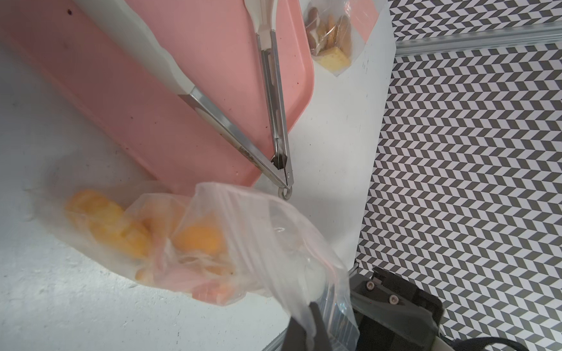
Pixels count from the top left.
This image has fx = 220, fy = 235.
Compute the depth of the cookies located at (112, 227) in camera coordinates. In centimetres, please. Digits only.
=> 13.1
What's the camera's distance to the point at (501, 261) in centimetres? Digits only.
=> 55.5
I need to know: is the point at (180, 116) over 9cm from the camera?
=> Yep.
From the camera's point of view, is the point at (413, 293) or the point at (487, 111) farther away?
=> point at (487, 111)
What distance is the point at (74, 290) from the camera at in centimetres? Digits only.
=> 13.6
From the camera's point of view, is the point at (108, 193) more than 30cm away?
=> Nope.
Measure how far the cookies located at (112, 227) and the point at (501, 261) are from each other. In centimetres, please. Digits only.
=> 84.7
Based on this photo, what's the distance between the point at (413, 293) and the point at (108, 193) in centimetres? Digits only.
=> 23.8
